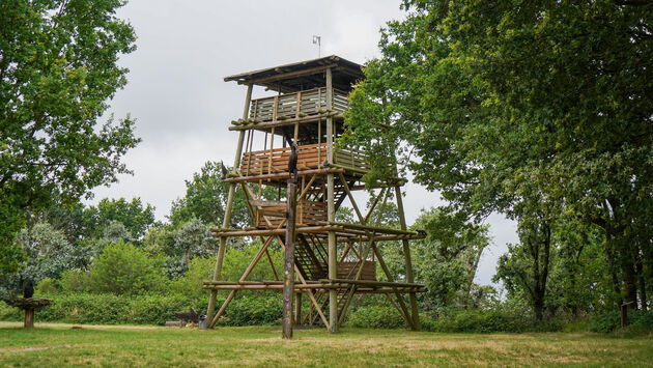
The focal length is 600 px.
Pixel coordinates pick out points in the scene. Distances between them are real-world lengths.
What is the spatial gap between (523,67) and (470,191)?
1180 centimetres

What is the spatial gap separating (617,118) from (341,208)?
45.4m

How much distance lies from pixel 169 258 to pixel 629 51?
5169 centimetres

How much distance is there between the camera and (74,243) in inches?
2977

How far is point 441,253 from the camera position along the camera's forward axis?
37.3 metres

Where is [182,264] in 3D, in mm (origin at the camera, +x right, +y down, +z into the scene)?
(-14135, 7961, 58875)

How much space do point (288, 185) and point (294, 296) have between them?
49.6 feet

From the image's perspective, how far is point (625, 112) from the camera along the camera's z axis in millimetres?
14273

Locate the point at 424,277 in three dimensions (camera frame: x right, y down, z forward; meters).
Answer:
(5.60, 5.33, 34.16)

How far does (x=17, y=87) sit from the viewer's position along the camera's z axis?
22234mm

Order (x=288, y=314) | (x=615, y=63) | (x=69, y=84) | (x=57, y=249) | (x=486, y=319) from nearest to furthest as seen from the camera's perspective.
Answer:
(x=615, y=63) → (x=288, y=314) → (x=69, y=84) → (x=486, y=319) → (x=57, y=249)

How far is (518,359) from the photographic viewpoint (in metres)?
13.0

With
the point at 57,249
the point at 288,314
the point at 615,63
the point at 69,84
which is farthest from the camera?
the point at 57,249

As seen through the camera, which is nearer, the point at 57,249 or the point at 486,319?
the point at 486,319

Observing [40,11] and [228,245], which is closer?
[40,11]

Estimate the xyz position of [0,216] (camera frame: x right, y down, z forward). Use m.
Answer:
(-11.16, 1.10, 20.47)

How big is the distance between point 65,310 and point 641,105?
34.0 m

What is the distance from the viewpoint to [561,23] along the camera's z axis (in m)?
13.7

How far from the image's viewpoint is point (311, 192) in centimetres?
3100

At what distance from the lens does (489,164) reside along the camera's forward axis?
68.6ft

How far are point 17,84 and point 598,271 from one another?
27.3 meters

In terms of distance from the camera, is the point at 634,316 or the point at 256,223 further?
the point at 256,223

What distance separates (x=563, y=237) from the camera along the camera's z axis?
2275 cm
